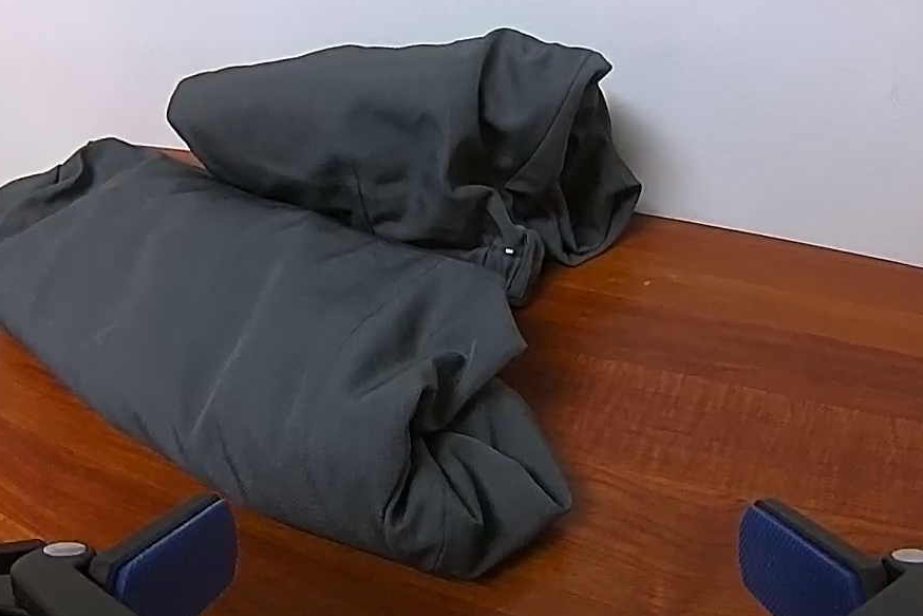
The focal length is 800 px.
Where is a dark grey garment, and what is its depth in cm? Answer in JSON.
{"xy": [472, 151], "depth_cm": 48.6}
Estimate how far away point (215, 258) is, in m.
0.472
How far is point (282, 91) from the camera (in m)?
0.501
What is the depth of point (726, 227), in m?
0.584
